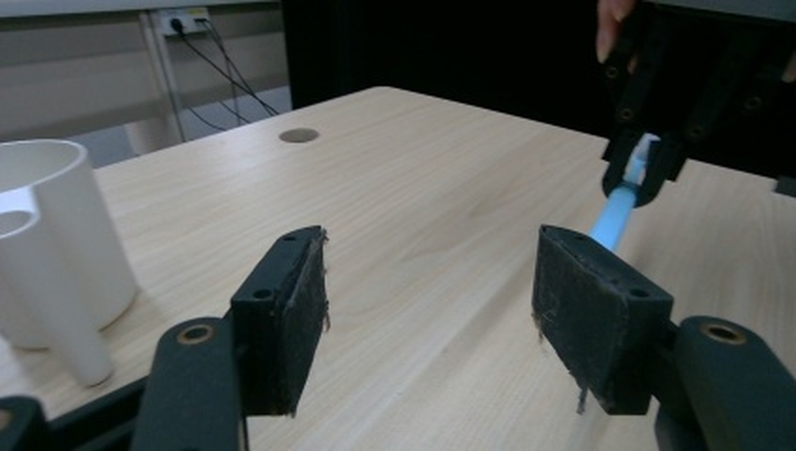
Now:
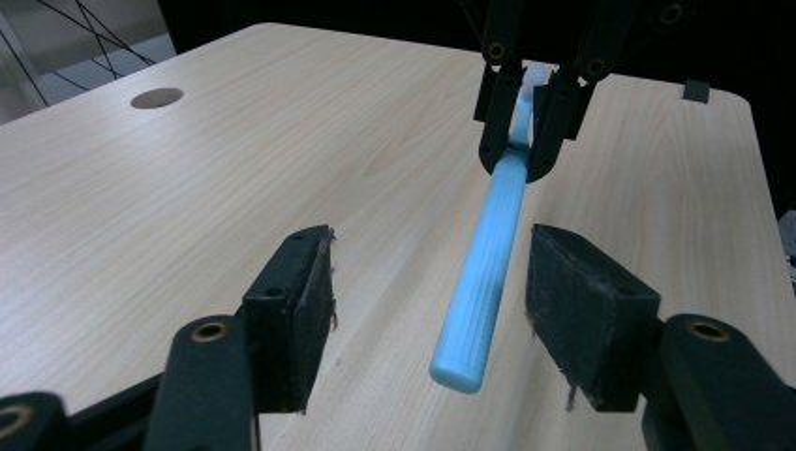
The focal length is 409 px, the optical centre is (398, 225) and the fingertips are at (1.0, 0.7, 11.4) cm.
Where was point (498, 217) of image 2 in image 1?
[609, 226]
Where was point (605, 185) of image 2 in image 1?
[687, 253]
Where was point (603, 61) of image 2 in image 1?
[702, 127]
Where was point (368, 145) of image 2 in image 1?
[473, 193]
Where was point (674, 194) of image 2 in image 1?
[757, 273]
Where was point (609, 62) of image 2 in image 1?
[706, 129]
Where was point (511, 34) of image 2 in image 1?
[638, 105]
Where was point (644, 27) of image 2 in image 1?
[733, 110]
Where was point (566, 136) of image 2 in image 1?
[668, 177]
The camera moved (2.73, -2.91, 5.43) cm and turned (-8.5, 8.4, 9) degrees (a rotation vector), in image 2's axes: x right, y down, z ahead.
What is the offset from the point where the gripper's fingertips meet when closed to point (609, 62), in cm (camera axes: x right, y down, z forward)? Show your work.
Match in image 1: (706, 129)
Lens distortion: small, but the shift is too small to rely on once the turn is undone
Estimated depth ≈ 13.6 cm
Right of the camera = (x − centre x) × depth / focal length = (609 − 398) × 13.6 / 409 = 7.0 cm
Down from the camera = (y − centre y) × depth / focal length = (62 − 225) × 13.6 / 409 = -5.4 cm
From the fingertips = (right, down, depth) − fingertips = (7.0, -5.4, 13.6) − (1.0, 0.7, 11.4) = (6.0, -6.1, 2.2) cm
Between the fingers? no
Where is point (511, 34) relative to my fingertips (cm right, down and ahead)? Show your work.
Match in image 1: (638, 105)
Lens distortion: small, but the shift is too small to rely on once the turn is undone
Estimated depth ≈ 13.6 cm
Right of the camera = (x − centre x) × depth / focal length = (511 − 398) × 13.6 / 409 = 3.8 cm
Down from the camera = (y − centre y) × depth / focal length = (34 − 225) × 13.6 / 409 = -6.4 cm
From the fingertips = (right, down, depth) − fingertips = (3.8, -6.4, 13.6) − (1.0, 0.7, 11.4) = (2.8, -7.1, 2.2) cm
Between the fingers? no
